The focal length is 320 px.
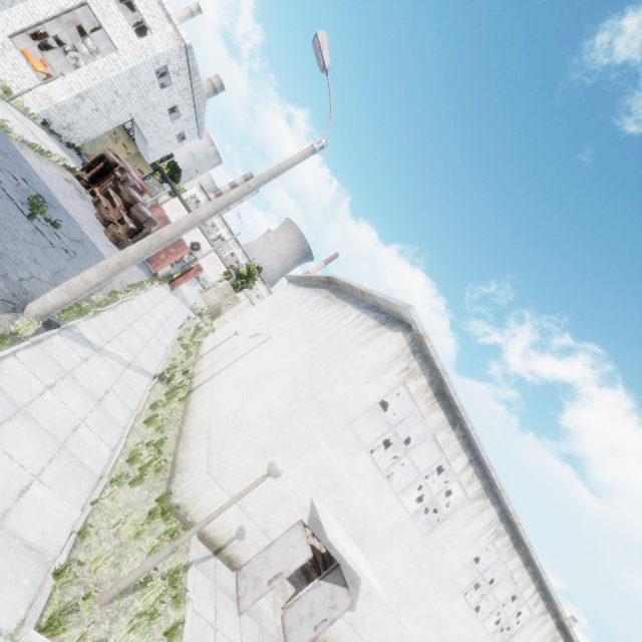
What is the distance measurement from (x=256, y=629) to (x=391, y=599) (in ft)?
16.9

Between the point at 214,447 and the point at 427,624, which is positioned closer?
the point at 214,447

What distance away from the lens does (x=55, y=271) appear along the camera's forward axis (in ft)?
34.5

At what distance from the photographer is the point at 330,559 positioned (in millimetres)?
16703

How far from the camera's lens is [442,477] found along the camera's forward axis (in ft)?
71.6

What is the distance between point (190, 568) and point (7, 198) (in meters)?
12.7

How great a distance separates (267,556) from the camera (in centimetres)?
882

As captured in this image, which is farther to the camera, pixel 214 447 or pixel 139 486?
pixel 214 447

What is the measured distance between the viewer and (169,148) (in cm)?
3738

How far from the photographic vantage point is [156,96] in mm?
26156

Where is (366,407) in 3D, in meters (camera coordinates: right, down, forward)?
(1.31, 2.50, 9.24)

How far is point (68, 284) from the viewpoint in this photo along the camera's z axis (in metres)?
7.94

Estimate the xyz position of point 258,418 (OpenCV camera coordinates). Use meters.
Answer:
(-1.78, 2.78, 9.13)

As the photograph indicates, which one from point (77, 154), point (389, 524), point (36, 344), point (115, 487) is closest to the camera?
point (115, 487)

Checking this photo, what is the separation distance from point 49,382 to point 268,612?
8.59m

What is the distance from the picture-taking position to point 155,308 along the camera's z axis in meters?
18.7

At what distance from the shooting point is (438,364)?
9.24 m

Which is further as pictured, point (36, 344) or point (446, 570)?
point (446, 570)

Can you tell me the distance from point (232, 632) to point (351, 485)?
4325 mm

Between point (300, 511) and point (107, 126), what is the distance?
3194cm

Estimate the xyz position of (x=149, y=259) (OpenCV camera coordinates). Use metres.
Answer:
(-13.40, -4.83, 25.16)

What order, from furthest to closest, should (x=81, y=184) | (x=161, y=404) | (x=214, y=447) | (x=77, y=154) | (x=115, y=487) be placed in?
(x=77, y=154)
(x=81, y=184)
(x=161, y=404)
(x=214, y=447)
(x=115, y=487)

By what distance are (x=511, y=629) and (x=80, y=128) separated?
52.3m
